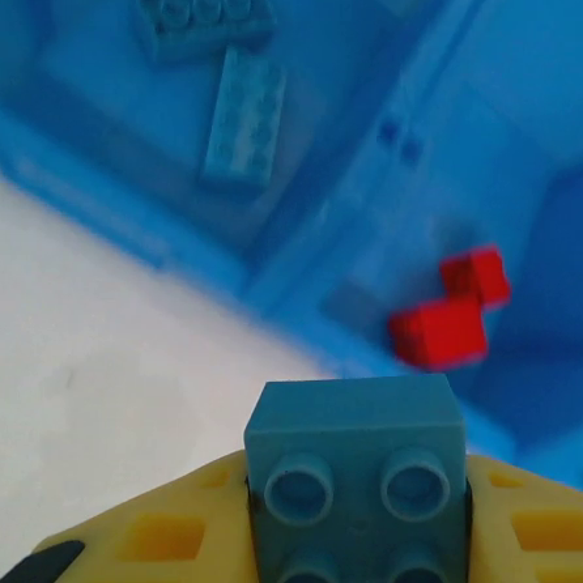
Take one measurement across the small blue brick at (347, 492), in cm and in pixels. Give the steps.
True size ≈ 3.1 cm
Edge pixels: (251, 496), (464, 489)
Size in pixels = √((464 - 251)² + (496 - 489)²) = 213 px
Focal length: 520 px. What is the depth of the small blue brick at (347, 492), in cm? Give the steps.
Distance = focal length × true size / size in pixels = 520 × 3.1 / 213 = 7.6 cm
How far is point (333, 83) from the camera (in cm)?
29.3
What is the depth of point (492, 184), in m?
0.336
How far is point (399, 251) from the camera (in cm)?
29.7
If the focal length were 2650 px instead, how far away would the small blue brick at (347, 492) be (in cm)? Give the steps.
Distance = focal length × true size / size in pixels = 2650 × 3.1 / 213 = 38.6 cm
